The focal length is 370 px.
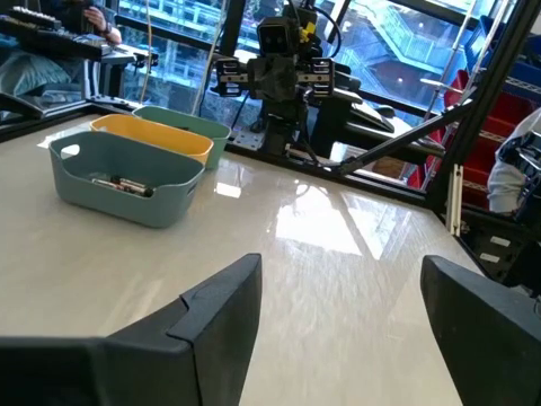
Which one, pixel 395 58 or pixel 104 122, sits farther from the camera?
pixel 395 58

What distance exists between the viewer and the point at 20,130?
0.555 meters

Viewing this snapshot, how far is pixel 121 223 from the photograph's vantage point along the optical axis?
414mm

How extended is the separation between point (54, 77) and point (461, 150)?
259.6 cm

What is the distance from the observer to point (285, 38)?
546 millimetres

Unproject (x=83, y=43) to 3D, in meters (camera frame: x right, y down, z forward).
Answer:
(-0.908, -0.781, 1.858)

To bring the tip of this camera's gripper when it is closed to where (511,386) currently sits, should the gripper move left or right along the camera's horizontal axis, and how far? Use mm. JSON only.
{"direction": "right", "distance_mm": 24}

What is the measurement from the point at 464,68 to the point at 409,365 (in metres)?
2.599

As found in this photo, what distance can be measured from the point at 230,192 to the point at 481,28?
2.188m

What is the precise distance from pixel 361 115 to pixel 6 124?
89.0cm

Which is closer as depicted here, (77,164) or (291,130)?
(77,164)

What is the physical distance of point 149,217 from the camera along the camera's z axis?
15.98 inches

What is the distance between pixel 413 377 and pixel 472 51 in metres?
2.342

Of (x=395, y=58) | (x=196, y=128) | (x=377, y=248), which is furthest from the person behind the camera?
(x=395, y=58)

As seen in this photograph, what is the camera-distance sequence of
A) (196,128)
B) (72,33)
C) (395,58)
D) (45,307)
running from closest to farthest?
(45,307) → (196,128) → (72,33) → (395,58)

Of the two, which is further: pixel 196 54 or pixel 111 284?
pixel 196 54

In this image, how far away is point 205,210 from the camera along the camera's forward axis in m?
0.495

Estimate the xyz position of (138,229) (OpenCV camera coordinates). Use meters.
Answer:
(-0.145, 0.029, 0.413)

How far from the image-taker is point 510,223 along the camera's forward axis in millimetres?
739

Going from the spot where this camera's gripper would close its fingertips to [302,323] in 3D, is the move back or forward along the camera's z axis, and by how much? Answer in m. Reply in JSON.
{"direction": "forward", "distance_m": 0.234}

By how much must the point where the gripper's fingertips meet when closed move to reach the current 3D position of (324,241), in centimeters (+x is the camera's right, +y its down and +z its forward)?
(5.6, 3.4, 39.3)

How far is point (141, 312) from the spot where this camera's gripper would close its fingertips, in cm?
24.3

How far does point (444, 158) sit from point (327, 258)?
0.415 m

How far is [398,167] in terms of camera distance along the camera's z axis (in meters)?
1.108

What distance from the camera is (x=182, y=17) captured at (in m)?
3.174

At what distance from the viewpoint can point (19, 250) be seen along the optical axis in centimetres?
33.7

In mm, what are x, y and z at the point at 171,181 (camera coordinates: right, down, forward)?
(-128, -29, 490)
